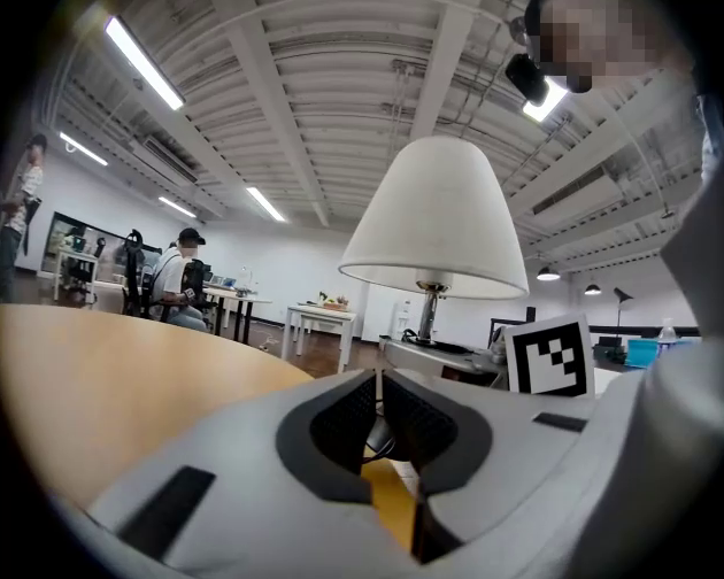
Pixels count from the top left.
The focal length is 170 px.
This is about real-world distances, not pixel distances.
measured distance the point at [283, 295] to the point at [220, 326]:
6.4 feet
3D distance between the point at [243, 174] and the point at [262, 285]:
7.9 feet
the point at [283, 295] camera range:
12.5 feet
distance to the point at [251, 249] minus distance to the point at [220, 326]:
6.3 feet
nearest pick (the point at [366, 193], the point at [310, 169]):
the point at [310, 169]
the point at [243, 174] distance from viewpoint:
8.2 feet
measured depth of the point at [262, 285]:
12.5 feet
